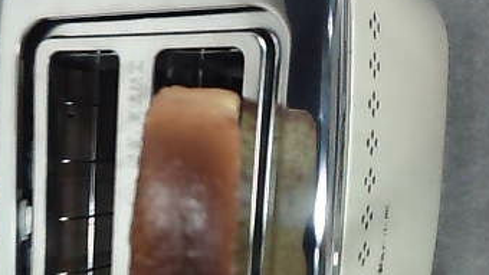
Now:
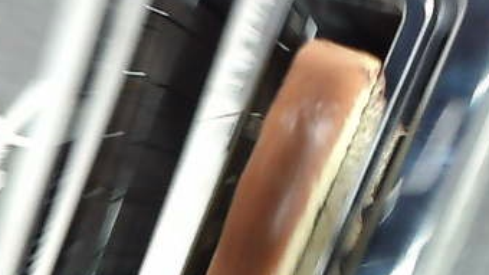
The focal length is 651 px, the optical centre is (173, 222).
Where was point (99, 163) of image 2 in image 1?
[58, 246]
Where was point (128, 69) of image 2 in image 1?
[55, 161]
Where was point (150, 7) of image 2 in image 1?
[55, 104]
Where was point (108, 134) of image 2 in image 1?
[57, 220]
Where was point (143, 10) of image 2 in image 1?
[49, 109]
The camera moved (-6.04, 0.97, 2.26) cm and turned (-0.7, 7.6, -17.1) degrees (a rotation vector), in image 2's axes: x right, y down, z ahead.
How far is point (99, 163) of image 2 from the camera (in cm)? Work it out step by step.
In image 1: (58, 246)
Lens distortion: small
Without the rotation = (58, 246) rotated by (0.7, -7.6, 17.1) degrees = (-33, 190)
Shift in x = -33 - 99 = -132 px
Pixels from centre = -33 - 173 = -206 px
Depth = (focal length * move right - pixels from centre * move ahead) / shift = (651 * (-6.04) - (-206) * 2.26) / (-132) = (-3932.04 - (-465.56)) / (-132) = -3466.48 / (-132) = 26.3 cm
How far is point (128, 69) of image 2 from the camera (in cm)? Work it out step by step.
In image 1: (55, 161)
Lens distortion: small
Without the rotation = (55, 161) rotated by (0.7, -7.6, 17.1) degrees = (-10, 105)
Shift in x = -10 - 128 = -138 px
Pixels from centre = -10 - 173 = -183 px
Depth = (focal length * move right - pixels from centre * move ahead) / shift = (651 * (-6.04) - (-183) * 2.26) / (-138) = (-3932.04 - (-413.58)) / (-138) = -3518.46 / (-138) = 25.5 cm
